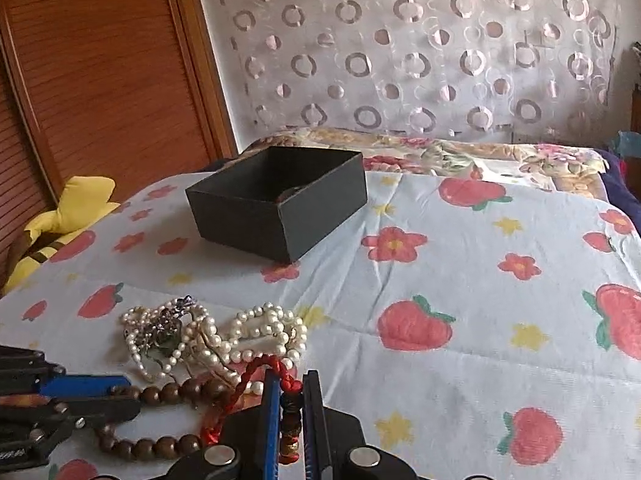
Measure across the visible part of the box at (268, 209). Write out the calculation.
Physical size ≈ 17.2 cm
Endpoints: (202, 237), (363, 170)
Size in pixels = sqrt((363 - 202)^2 + (237 - 170)^2) = 174 px
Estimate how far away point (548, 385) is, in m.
0.172
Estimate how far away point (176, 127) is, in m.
1.230
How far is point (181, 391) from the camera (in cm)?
21.6
